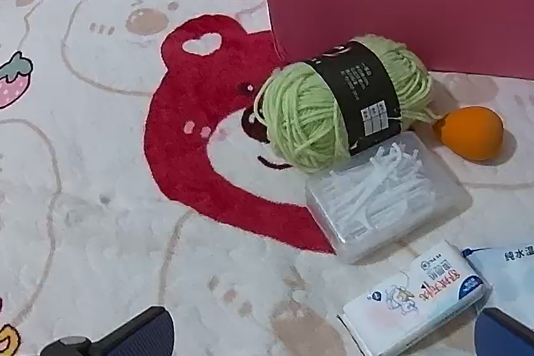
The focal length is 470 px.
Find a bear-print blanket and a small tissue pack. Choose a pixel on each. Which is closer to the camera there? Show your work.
Bear-print blanket: at (30, 166), depth ≈ 35.7 cm
Small tissue pack: at (412, 302), depth ≈ 27.4 cm
Depths: 27.4 < 35.7
Closer to the camera: small tissue pack
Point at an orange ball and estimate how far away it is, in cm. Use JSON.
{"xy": [473, 135], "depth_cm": 32.7}
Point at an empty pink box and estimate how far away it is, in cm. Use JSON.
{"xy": [441, 21], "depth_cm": 32.9}
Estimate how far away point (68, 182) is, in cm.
34.8
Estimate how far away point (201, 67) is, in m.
0.398
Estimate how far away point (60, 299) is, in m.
0.296
